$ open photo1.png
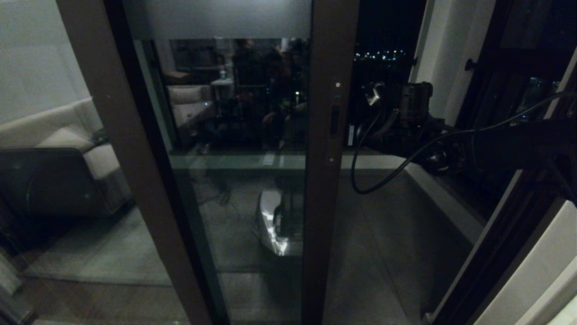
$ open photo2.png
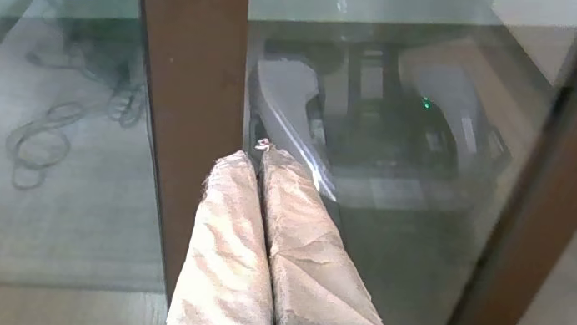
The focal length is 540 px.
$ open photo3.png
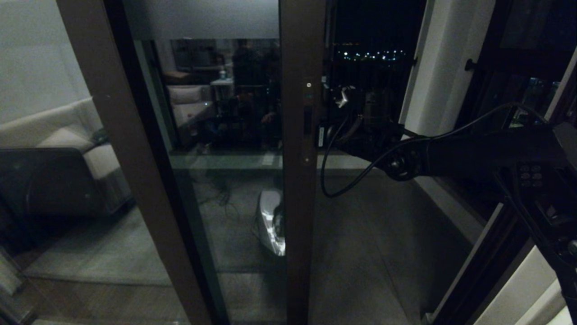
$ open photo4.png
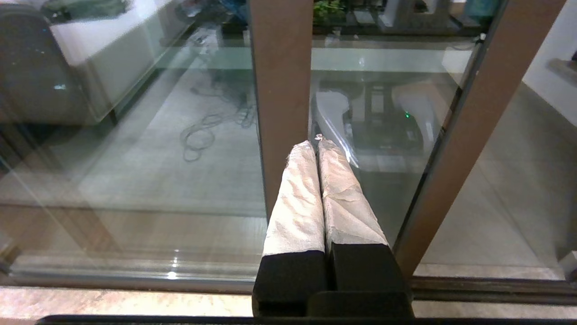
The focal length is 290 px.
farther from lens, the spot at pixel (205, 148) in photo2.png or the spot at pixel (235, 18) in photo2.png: The spot at pixel (205, 148) in photo2.png
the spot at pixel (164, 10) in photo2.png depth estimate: 289mm
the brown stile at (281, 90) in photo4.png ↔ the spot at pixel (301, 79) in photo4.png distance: 24mm
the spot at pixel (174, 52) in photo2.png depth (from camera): 307mm
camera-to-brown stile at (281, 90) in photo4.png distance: 312mm
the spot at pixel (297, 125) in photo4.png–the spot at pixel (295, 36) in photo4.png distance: 104mm
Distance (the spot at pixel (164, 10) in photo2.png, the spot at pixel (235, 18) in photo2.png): 39mm
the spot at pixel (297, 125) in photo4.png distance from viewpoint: 346mm
